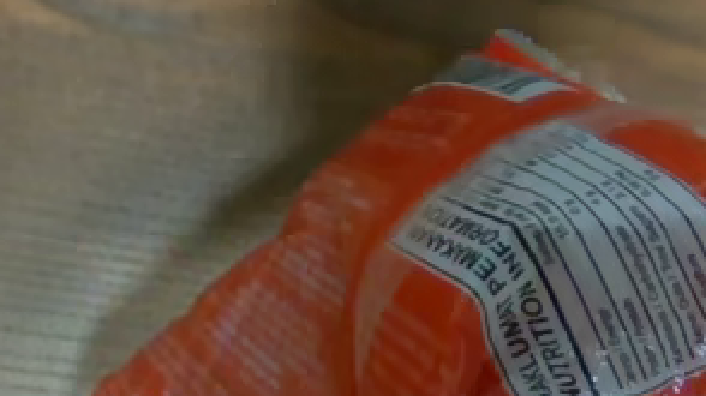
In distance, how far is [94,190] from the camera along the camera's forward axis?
195mm

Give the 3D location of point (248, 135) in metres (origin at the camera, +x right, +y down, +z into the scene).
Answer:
(-0.025, -0.015, 0.194)

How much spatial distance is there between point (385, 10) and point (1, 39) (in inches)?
3.65

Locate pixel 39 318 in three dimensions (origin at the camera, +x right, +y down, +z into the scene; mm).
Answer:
(-78, 30, 198)

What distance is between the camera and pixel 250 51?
19.2 cm

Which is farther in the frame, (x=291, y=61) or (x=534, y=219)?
(x=291, y=61)

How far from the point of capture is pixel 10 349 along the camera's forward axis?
199 millimetres

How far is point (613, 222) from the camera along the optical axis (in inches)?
4.07

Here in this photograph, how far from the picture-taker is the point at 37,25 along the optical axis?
0.19 metres

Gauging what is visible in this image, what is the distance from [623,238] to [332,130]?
0.337 feet

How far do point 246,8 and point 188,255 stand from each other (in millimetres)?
62

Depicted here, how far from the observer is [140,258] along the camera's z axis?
0.20 metres

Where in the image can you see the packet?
(577, 294)

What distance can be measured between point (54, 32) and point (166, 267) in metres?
0.06

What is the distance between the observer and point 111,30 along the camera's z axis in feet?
0.63

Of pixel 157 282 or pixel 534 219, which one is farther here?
pixel 157 282

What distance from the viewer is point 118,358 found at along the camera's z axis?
0.20 metres
